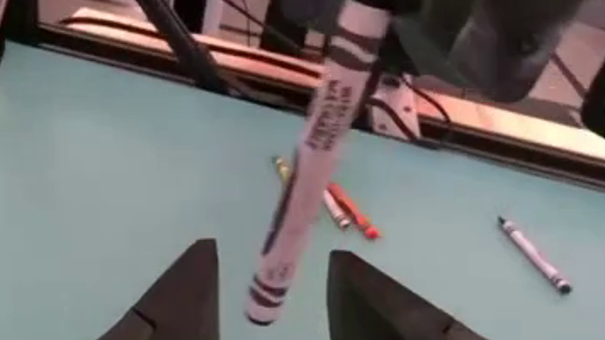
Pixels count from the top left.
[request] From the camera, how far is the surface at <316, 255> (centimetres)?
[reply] 45.1 centimetres
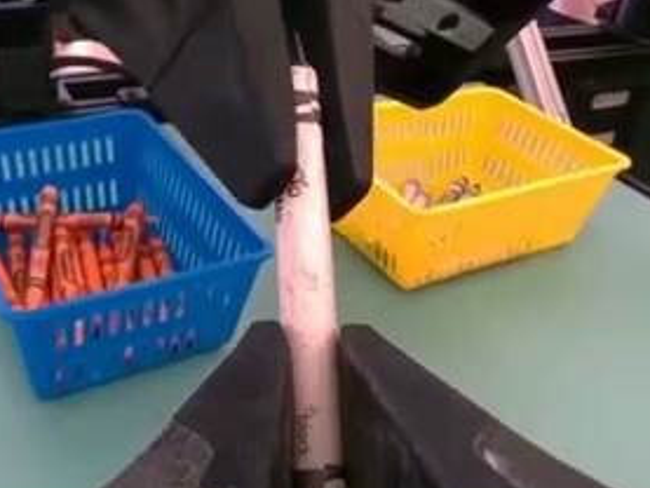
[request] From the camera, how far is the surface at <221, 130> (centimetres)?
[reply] 15.9 centimetres
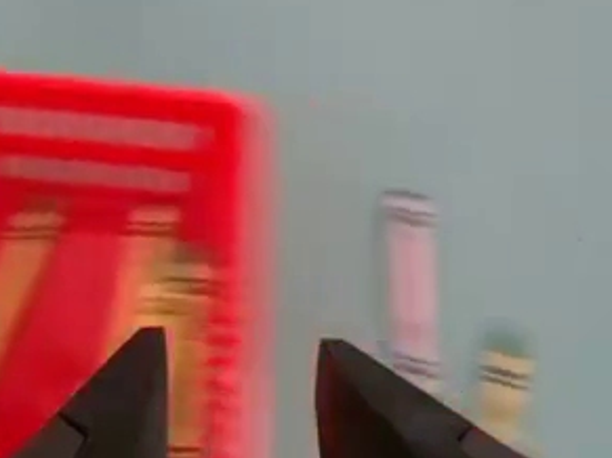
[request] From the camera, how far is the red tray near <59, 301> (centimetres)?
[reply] 24.2 centimetres
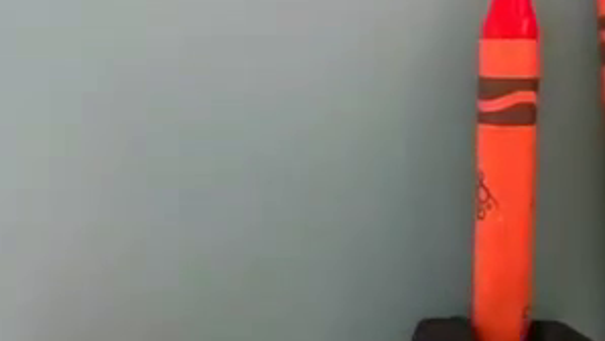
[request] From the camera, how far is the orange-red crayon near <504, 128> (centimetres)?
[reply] 8.3 centimetres
